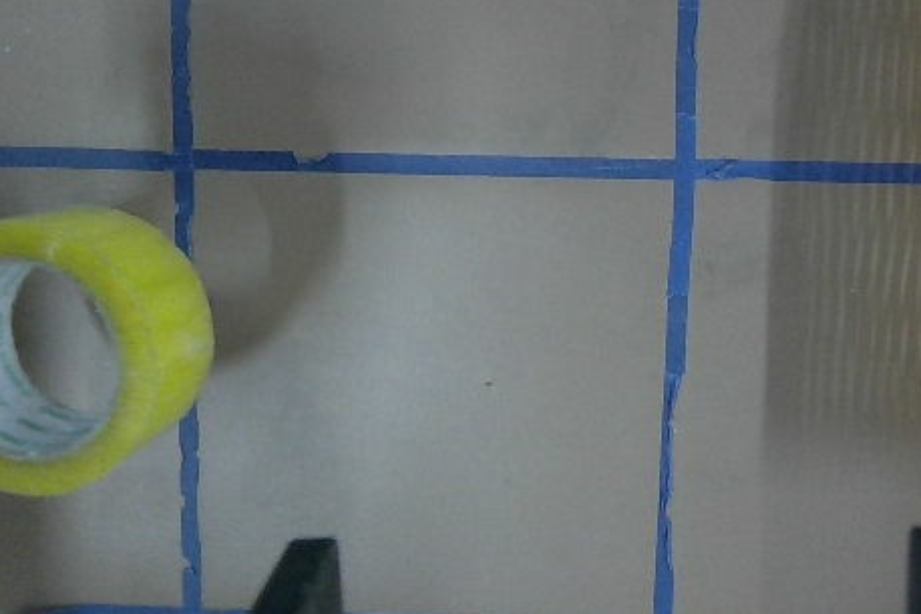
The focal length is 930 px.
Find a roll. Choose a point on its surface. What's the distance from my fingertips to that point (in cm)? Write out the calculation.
Where the fingertips would meet: pixel (618, 554), depth ≈ 16.0 cm
Roll: pixel (15, 437), depth ≈ 36.9 cm
Forward = object depth − fingertip depth = 36.9 − 16.0 = 20.9 cm
Right of the fingertips ≈ -22.4 cm
Down from the fingertips ≈ 2.9 cm
Distance = √(forward² + right² + down²) = √(20.9² + (-22.4)² + 2.9²) = 30.8 cm
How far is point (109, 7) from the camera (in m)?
0.45
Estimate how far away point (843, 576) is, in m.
0.47
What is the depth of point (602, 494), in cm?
46.9
